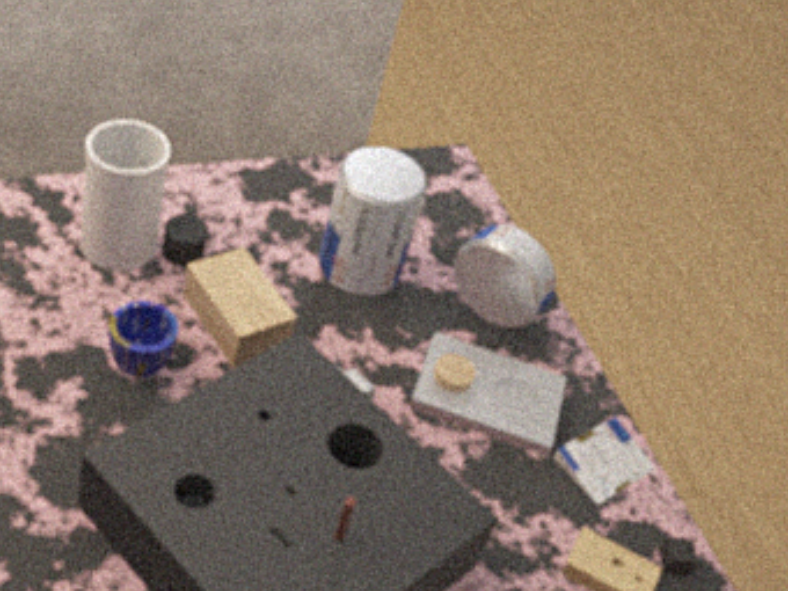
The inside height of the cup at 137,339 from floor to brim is 3.5cm.
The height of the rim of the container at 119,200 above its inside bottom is 10.4cm.
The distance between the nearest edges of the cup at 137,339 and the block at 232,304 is 3.6cm.
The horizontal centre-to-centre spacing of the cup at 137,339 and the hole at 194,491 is 17.2cm.
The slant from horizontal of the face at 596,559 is 1°.
